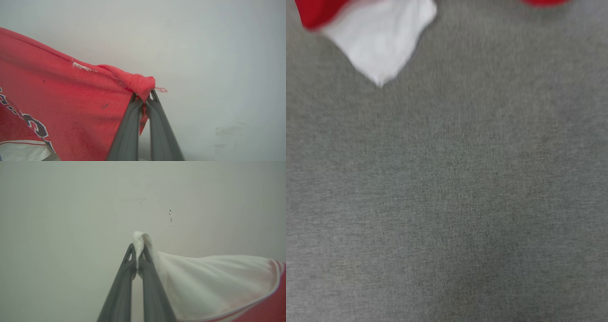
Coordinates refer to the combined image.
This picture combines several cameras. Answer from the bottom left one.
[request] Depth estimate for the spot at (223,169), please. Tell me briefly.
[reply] It's roughly 45.3 cm from the lens.
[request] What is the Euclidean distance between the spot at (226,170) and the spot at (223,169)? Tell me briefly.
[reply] It's about 1.7 cm.
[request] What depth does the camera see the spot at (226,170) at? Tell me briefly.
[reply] The camera is 45.2 cm from the spot at (226,170).
